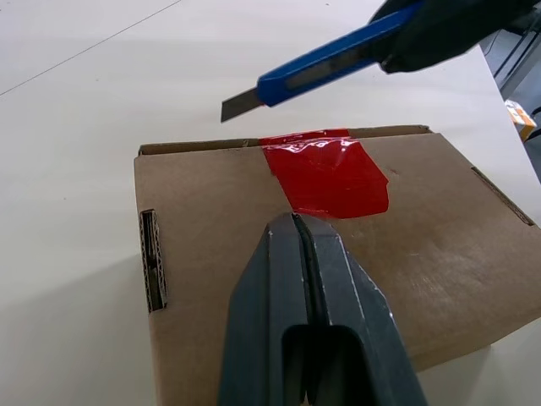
Measured from the camera, the closer of the red tape @ (329, 173) and the surface at (241, 219) is the surface at (241, 219).
Measured from the camera, the closer of the surface at (368, 285) and the surface at (387, 36) is the surface at (368, 285).
The camera is separated from the surface at (237, 185) by 120 millimetres.
From the viewpoint of this photo, the surface at (366, 57) is 137 millimetres away.
